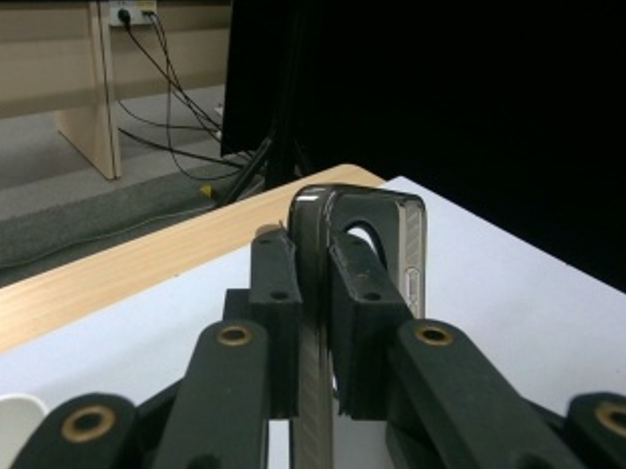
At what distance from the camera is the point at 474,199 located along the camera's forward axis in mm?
1173

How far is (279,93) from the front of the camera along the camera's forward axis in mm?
1471

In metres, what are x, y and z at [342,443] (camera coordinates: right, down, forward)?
(0.006, 0.048, 0.099)

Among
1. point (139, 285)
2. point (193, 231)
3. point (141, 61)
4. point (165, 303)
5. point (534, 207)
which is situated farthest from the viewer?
point (141, 61)

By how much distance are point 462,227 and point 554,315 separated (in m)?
0.15

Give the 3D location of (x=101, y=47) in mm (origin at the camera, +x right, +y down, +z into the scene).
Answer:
(-702, -624, 1381)

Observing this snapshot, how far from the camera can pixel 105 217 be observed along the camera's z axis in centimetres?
151.1

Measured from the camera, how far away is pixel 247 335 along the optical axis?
0.07 meters

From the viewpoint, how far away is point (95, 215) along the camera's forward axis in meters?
1.51

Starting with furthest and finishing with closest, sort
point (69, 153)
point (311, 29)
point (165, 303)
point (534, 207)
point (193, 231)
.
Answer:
point (69, 153) > point (311, 29) > point (534, 207) > point (193, 231) > point (165, 303)

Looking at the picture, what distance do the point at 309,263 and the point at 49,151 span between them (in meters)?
2.10

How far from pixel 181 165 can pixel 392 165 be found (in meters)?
0.98

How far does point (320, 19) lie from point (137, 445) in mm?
1437

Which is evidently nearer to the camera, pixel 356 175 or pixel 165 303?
pixel 165 303

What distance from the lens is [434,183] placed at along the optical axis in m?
1.24

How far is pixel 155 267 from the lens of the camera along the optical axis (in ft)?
1.50

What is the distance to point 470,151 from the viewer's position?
3.731ft

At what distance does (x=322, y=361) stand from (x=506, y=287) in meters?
0.45

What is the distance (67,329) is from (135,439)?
1.157ft

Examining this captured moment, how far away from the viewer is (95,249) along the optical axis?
1375mm

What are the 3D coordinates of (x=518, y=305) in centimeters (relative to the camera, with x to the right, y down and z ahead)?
(21.6, 7.5, 48.1)

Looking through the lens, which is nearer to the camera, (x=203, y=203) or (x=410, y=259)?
(x=410, y=259)

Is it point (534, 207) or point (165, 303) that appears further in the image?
point (534, 207)
